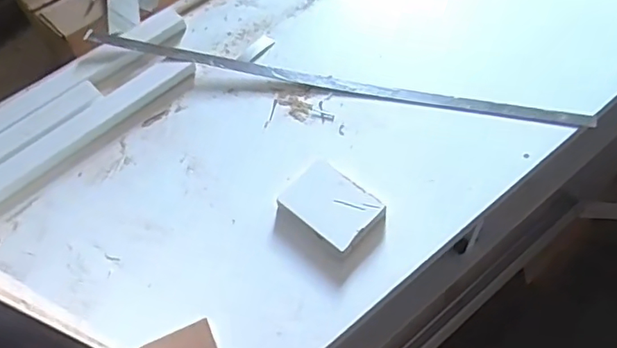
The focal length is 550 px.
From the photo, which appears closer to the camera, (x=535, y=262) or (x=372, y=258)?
(x=372, y=258)

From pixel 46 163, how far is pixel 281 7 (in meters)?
0.436

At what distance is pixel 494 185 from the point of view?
2.269 feet

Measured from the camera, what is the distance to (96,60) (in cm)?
85.7

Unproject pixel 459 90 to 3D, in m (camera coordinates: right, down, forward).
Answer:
(0.216, -0.120, 0.793)

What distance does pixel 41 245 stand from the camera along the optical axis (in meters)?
0.701

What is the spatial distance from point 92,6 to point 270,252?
1.389 meters

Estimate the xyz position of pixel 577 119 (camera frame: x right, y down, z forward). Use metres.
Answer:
(0.364, -0.074, 0.750)

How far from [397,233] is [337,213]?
7.6 centimetres

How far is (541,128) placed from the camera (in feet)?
2.429

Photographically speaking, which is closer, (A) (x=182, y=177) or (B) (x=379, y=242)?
(B) (x=379, y=242)

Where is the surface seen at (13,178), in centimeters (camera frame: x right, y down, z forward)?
(-40.2, 0.6, 75.3)

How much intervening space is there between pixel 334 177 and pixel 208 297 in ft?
0.691

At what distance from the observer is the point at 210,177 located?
0.740 metres

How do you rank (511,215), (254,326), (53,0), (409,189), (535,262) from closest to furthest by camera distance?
(254,326) → (409,189) → (511,215) → (535,262) → (53,0)

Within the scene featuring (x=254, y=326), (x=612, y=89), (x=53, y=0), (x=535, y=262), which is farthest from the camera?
(x=53, y=0)

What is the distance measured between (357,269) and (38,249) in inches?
15.79

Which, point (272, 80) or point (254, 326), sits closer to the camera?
point (254, 326)

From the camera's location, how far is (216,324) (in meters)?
0.635

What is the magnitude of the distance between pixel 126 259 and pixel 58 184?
162 millimetres

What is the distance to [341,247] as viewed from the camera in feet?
2.120

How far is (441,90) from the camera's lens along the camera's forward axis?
0.796 meters

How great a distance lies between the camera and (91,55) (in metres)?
0.865
